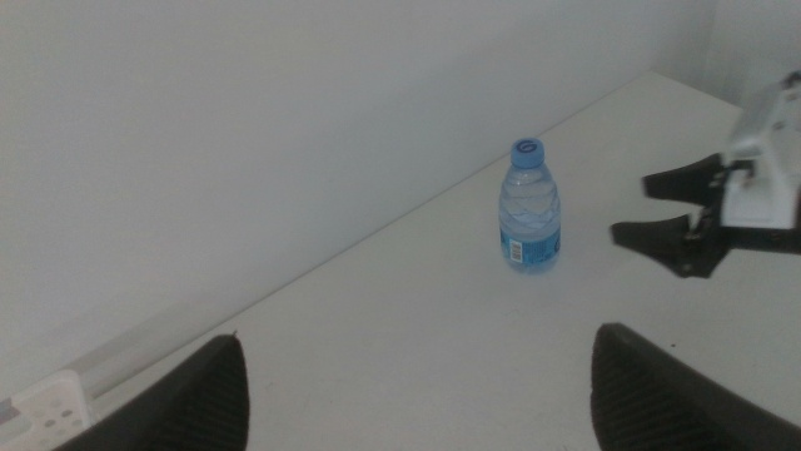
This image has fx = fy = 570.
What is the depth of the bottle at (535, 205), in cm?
59.8
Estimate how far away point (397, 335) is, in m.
0.632
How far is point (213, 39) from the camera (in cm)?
50.8
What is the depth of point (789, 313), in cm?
54.7
